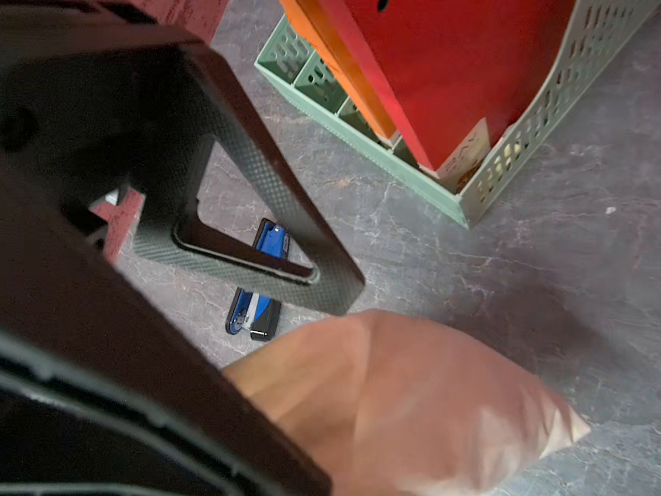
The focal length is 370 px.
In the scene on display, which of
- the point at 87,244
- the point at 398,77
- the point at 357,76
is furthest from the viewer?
the point at 357,76

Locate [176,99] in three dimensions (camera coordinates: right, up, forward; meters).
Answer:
(-0.044, 0.039, 0.101)

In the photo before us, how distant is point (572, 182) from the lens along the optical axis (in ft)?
1.293

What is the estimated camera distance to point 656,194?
0.366 metres

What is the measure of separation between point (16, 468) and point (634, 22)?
517 millimetres

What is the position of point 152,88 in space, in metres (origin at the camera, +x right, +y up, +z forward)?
(-0.048, 0.039, 0.095)

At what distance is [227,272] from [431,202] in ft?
1.142

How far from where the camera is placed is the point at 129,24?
0.091 metres

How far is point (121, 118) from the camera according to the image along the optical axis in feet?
0.287

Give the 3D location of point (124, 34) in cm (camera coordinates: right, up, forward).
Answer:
(-5.0, 4.7, 8.5)

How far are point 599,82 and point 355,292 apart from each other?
0.412 meters

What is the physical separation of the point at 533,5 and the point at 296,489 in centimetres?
32.1

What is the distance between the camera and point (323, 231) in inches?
4.26

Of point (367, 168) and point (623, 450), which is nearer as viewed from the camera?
point (623, 450)

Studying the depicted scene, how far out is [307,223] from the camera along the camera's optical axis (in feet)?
0.351

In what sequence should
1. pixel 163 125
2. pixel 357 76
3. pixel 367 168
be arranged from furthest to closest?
pixel 367 168 > pixel 357 76 > pixel 163 125

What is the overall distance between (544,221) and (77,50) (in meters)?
0.416

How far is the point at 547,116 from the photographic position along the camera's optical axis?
38.6 centimetres

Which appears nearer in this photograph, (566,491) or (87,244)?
(87,244)

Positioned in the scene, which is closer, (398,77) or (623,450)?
(398,77)

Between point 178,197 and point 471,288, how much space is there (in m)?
0.358

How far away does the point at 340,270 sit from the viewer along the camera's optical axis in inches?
4.41

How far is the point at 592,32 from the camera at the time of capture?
0.332 meters
